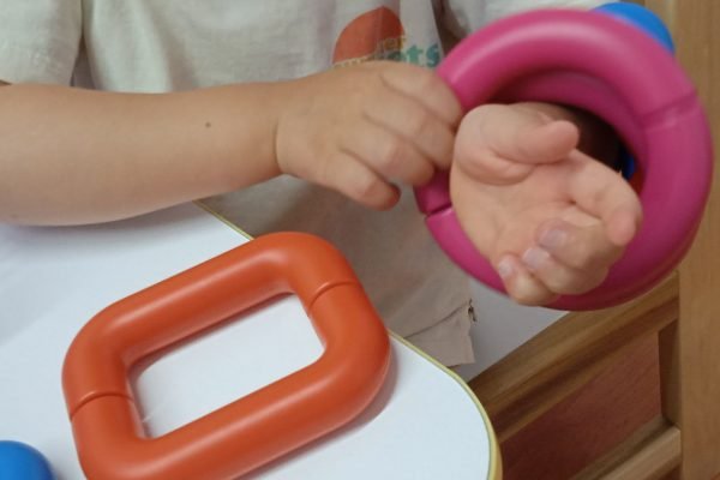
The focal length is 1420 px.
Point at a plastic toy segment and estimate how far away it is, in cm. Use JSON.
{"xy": [610, 94], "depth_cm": 58.6}
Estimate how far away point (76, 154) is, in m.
0.65
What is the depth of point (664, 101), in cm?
54.2
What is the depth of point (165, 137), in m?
0.65
